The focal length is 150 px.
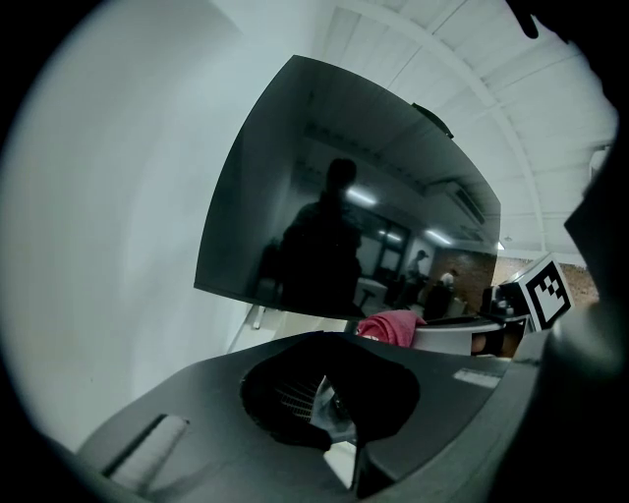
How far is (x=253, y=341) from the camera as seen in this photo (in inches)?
50.58

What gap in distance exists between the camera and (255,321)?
1.579m

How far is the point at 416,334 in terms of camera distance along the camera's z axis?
4.57 inches
